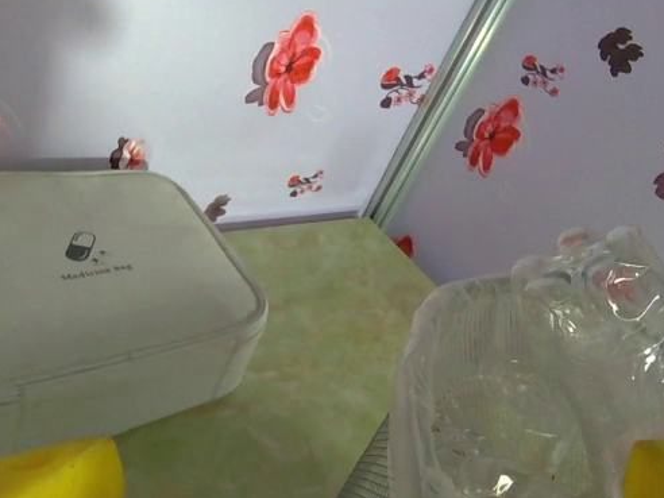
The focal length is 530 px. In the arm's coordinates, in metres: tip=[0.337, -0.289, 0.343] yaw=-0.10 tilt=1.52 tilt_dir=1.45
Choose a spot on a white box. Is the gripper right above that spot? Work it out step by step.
White box: at (68, 294)
Going straight down, the gripper lands: below the image
Gap right in the image ~ -0.141 m
Gap up in the image ~ 0.243 m
Image right, in the arm's axes = (cos(yaw), sin(yaw)) = (cos(-0.10), sin(-0.10)) = (0.995, -0.100)
Image up, in the arm's axes = (-sin(yaw), cos(yaw)) = (0.100, 0.995)
Move = gap right * image right + gap up * image up = -0.141 * (0.995, -0.100) + 0.243 * (0.100, 0.995) = (-0.116, 0.256) m
Goal = tip + move = (0.337, -0.289) + (-0.116, 0.256) = (0.221, -0.033) m
Distance to move = sqrt((-0.116)**2 + 0.256**2) = 0.281 m
Lined up (within 0.02 m)? 0.281 >= 0.02, so no
